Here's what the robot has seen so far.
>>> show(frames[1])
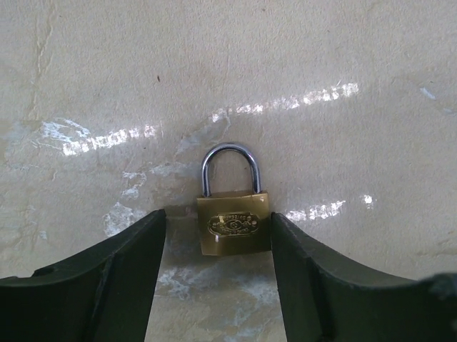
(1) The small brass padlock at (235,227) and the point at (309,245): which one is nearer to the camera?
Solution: the point at (309,245)
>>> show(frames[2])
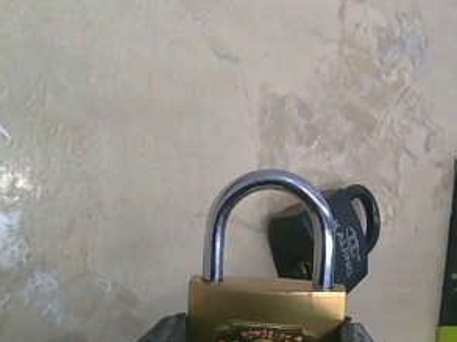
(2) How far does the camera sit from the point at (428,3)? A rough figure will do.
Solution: 47 cm
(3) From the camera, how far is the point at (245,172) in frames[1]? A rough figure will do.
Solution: 15 cm
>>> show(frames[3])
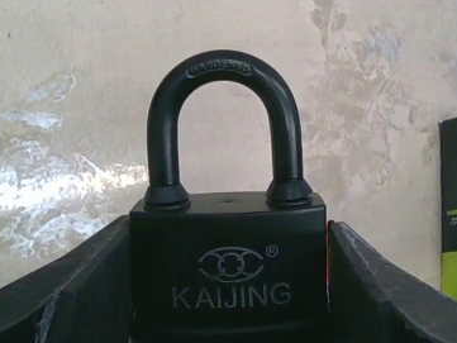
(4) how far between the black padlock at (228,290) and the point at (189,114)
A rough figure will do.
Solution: 22 cm
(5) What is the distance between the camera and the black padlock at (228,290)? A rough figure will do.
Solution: 13 cm
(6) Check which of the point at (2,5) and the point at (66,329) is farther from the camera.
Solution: the point at (2,5)
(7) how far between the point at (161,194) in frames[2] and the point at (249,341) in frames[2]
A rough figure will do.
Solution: 14 cm
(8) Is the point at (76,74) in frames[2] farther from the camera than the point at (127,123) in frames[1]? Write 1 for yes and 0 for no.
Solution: 1
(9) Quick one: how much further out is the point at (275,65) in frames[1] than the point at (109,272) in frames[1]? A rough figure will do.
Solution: 6 cm
